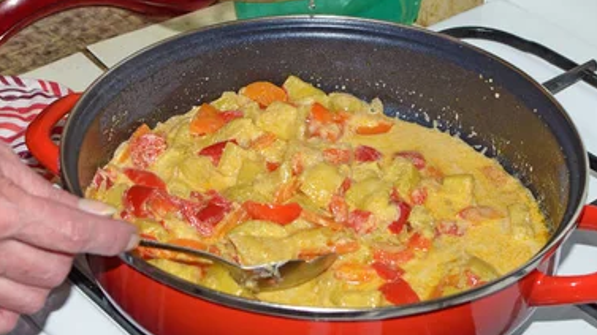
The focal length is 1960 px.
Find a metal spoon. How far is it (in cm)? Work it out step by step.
Position in the image: (260, 271)
Edge pixels: (140, 245), (319, 275)
Size in pixels = √((319 - 140)² + (275 - 245)²) = 181 px
Real size ≈ 9.5 cm
Distance from the camera = focal length × real size / size in pixels = 1960 × 9.5 / 181 = 102.9 cm
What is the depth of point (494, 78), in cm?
114.0
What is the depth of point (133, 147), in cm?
116.5
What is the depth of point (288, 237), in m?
1.081
